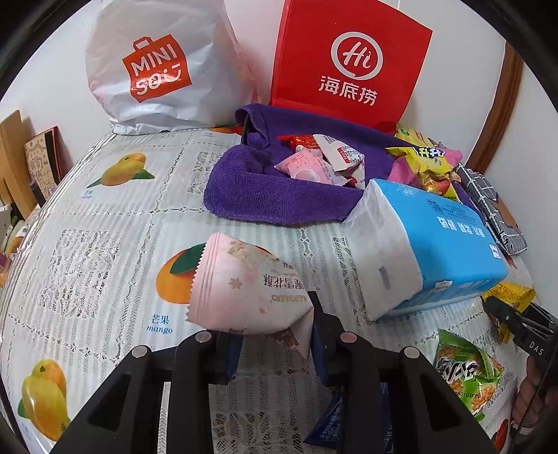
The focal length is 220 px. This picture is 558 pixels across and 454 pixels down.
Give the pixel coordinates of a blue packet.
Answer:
(324, 426)

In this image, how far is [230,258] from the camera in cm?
8.0

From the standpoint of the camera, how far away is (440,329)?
126mm

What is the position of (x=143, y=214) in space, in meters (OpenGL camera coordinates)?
(-0.111, 0.024, -0.155)

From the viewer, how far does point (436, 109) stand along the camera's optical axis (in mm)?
356

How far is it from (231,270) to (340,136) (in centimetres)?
31.5

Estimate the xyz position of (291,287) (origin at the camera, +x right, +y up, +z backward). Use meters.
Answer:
(0.007, -0.019, -0.089)

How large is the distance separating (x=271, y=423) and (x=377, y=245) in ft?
0.404

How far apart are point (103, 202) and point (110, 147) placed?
5.53 inches

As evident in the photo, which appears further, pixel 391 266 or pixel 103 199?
pixel 103 199

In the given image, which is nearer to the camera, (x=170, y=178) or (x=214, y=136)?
(x=170, y=178)

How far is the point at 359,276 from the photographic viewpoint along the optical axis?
14.6cm

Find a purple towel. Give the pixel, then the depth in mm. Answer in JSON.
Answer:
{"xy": [265, 189], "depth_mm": 147}

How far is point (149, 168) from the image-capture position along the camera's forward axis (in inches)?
7.66

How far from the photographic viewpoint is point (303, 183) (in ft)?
0.488

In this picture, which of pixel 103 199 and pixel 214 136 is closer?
pixel 103 199

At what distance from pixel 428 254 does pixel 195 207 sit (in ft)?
0.559

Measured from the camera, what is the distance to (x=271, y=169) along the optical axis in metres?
0.211

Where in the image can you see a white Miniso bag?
[153,70]

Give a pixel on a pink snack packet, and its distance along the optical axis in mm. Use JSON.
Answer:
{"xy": [244, 283], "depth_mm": 76}

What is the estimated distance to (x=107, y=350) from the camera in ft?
0.281

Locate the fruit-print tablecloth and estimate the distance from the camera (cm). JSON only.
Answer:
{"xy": [105, 244], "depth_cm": 12.9}
